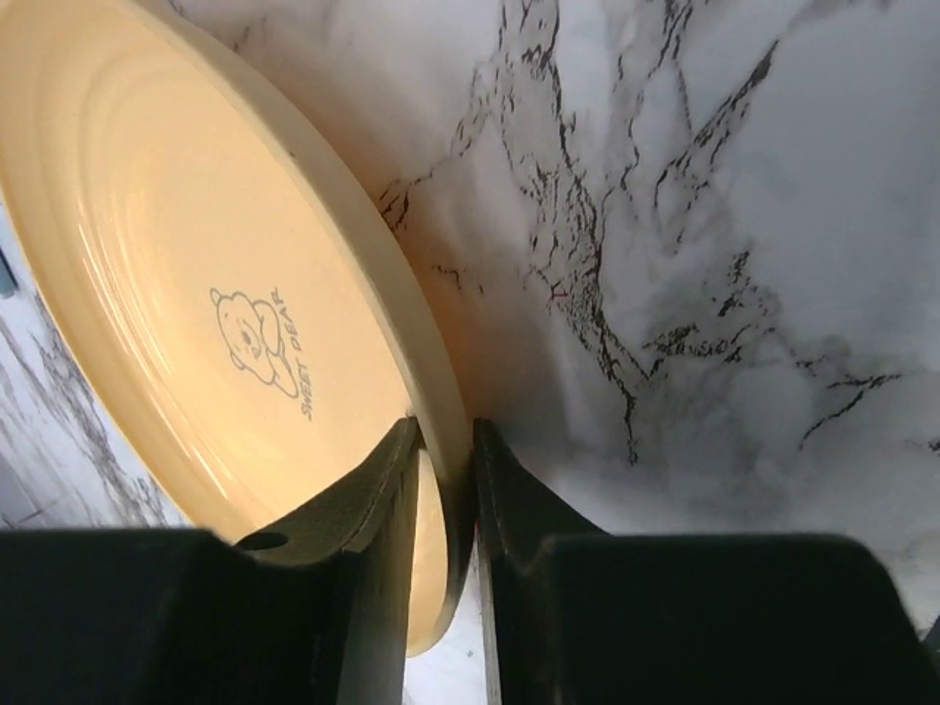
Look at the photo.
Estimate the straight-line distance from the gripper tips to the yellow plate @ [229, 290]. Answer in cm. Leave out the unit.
8.4
